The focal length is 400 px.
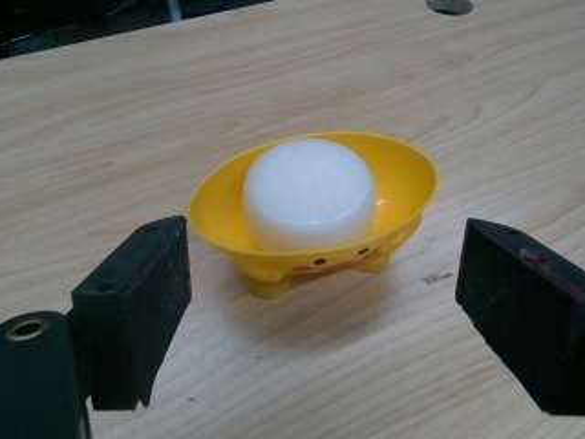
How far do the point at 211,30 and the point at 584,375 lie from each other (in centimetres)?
40.8

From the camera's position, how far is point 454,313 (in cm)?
22.0

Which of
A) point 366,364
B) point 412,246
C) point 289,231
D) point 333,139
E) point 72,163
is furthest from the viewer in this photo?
point 72,163

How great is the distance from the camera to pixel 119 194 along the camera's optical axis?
267 millimetres

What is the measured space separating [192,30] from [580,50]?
374 mm

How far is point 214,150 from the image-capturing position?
0.292 meters

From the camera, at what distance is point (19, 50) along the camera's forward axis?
1400 millimetres

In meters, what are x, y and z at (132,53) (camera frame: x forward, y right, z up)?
(0.365, -0.149, 0.154)

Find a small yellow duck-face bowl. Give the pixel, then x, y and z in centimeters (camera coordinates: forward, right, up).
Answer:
[410, 183], at (21.8, 6.4, 1.9)

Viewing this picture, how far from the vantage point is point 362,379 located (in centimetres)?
19.8

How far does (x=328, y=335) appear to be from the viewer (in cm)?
21.1

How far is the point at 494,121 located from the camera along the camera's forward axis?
31.6 cm

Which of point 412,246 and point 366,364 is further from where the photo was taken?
point 412,246

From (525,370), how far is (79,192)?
0.895 ft

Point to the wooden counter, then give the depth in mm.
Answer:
[35,154], 288 mm

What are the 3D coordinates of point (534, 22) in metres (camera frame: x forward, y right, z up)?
(0.407, 0.247, 0.201)

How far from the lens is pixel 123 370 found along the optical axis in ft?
0.224

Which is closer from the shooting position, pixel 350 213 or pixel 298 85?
pixel 350 213

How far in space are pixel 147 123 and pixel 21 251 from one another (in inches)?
5.10
